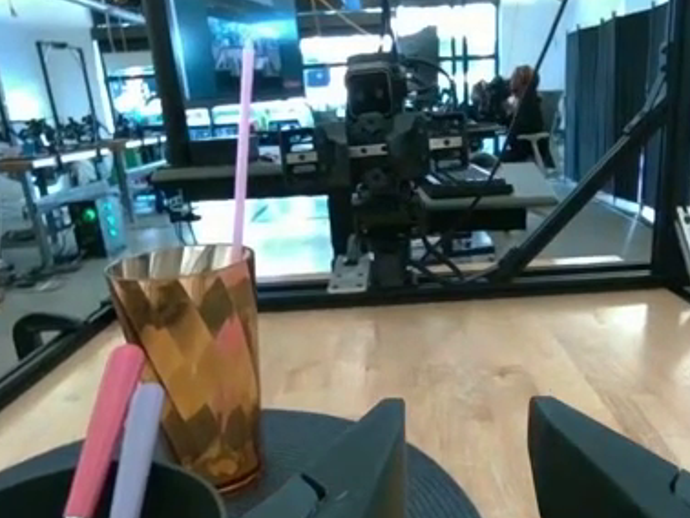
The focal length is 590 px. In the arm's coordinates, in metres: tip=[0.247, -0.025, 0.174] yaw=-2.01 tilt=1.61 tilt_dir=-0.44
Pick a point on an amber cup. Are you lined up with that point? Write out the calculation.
Amber cup: pixel (181, 287)
Where the gripper would land if lowered vertically: below the picture
Gap right in the picture: about -0.143 m
Gap up in the picture: about 0.227 m
Picture right, in the arm's axes = (cos(yaw), sin(yaw)) = (cos(-2.01), sin(-2.01)) = (-0.425, -0.905)
Picture up, in the arm's axes = (-sin(yaw), cos(yaw)) = (0.905, -0.425)
Move = gap right * picture right + gap up * picture up = -0.143 * (-0.425, -0.905) + 0.227 * (0.905, -0.425) = (0.266, 0.033) m
Target = tip + move = (0.247, -0.025) + (0.266, 0.033) = (0.513, 0.008) m
Distance to move = sqrt(0.266^2 + 0.033^2) = 0.268 m
Lined up (within 0.02 m)? 0.268 >= 0.02, so no
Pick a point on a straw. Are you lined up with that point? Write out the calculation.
Straw: pixel (240, 207)
Where the gripper would land if lowered vertically: below the picture
Gap right in the picture: about -0.122 m
Gap up in the picture: about 0.293 m
Picture right, in the arm's axes = (cos(yaw), sin(yaw)) = (cos(-2.01), sin(-2.01)) = (-0.425, -0.905)
Picture up, in the arm's axes = (-sin(yaw), cos(yaw)) = (0.905, -0.425)
Move = gap right * picture right + gap up * picture up = -0.122 * (-0.425, -0.905) + 0.293 * (0.905, -0.425) = (0.317, -0.014) m
Target = tip + move = (0.247, -0.025) + (0.317, -0.014) = (0.564, -0.039) m
Distance to move = sqrt(0.317^2 + (-0.014)^2) = 0.317 m
Lined up (within 0.02 m)? 0.317 >= 0.02, so no
